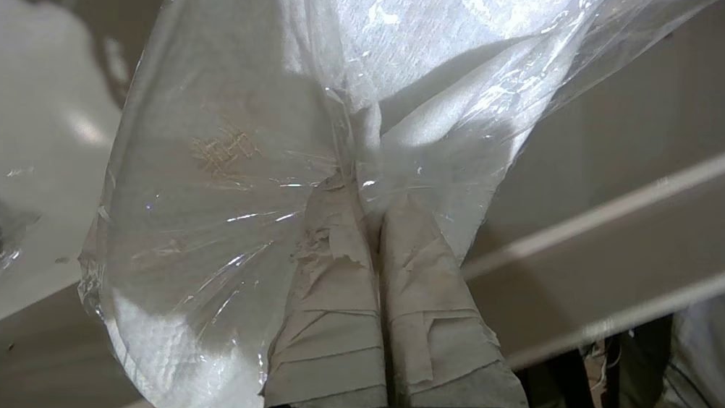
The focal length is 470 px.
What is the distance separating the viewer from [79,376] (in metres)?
0.357

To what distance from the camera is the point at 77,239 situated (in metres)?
0.383

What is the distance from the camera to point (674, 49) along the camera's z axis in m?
0.319

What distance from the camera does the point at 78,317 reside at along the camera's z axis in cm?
39.7

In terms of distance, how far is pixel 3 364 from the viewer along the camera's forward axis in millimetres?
396

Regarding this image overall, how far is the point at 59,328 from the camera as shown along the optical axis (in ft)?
1.299
